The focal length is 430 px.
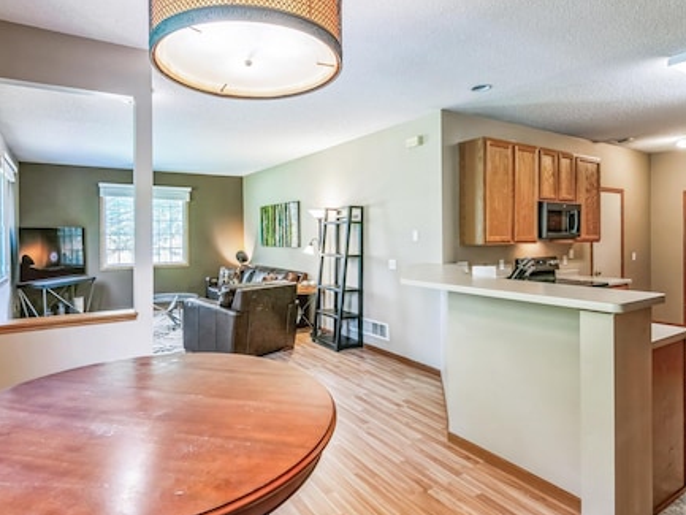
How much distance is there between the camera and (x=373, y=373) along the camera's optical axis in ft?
14.5

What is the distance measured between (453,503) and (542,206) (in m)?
3.41

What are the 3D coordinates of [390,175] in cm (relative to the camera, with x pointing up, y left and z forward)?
(96, -53, 491)

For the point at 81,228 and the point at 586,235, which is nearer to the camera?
the point at 586,235

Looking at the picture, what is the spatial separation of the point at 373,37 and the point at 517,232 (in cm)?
274

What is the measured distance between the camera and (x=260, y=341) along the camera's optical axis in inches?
191

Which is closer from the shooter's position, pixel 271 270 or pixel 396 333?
pixel 396 333

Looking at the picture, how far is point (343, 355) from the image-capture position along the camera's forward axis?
5034 millimetres

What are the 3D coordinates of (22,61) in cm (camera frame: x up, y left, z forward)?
(115, 188, 229)

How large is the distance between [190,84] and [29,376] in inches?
81.6

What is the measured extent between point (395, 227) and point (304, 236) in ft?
7.18

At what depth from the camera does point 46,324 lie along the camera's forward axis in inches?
94.1

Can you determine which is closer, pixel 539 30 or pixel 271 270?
pixel 539 30

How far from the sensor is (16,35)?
2.27m

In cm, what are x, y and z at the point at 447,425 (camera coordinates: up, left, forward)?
(-116, -72, 313)

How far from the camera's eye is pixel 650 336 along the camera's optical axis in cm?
214

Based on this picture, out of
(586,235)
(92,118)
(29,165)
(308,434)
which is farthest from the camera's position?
(29,165)

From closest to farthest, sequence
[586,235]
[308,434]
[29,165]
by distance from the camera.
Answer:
[308,434], [586,235], [29,165]

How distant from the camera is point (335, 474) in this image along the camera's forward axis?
8.52 feet

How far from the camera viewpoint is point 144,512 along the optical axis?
85 cm

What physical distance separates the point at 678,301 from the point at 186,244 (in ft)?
26.3

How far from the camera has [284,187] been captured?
282 inches

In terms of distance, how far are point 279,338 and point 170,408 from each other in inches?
148
